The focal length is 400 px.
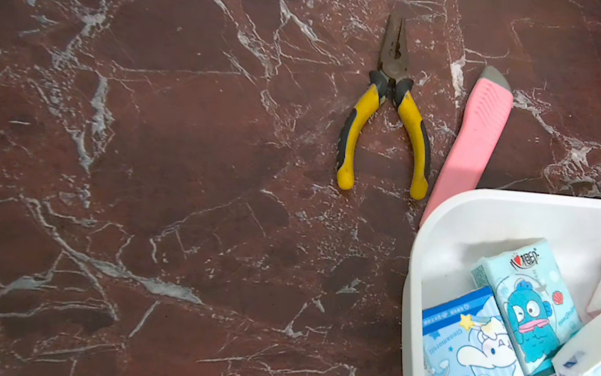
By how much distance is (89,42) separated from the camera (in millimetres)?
328

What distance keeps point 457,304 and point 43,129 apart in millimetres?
273

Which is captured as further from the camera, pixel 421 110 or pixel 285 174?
pixel 421 110

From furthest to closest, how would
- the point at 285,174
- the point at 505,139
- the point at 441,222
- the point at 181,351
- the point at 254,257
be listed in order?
the point at 505,139 > the point at 285,174 > the point at 254,257 > the point at 181,351 > the point at 441,222

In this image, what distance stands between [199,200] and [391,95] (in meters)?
0.155

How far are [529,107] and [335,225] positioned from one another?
20.1 centimetres

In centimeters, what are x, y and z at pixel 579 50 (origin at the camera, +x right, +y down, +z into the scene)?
(26.7, -12.5, 35.5)

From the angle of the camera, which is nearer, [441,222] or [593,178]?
[441,222]

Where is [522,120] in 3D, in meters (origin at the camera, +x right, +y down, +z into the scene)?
(0.187, -0.054, 0.316)

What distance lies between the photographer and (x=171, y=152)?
0.958 feet

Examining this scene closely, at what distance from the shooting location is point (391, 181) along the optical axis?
0.288 meters

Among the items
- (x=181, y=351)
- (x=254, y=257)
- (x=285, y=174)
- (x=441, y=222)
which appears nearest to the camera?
(x=441, y=222)

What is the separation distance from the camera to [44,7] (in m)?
0.339

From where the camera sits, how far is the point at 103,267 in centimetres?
25.8

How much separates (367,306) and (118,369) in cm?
13.9

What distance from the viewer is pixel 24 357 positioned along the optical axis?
23.7cm

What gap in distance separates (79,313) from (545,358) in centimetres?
26.3

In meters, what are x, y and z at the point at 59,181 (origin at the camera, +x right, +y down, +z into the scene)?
(-0.139, -0.001, 0.281)

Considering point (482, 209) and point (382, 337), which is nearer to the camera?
point (482, 209)

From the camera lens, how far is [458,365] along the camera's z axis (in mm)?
202

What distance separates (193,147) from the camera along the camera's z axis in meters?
0.294

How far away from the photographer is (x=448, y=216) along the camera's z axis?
21.3 centimetres

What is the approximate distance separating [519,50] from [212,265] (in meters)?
0.313
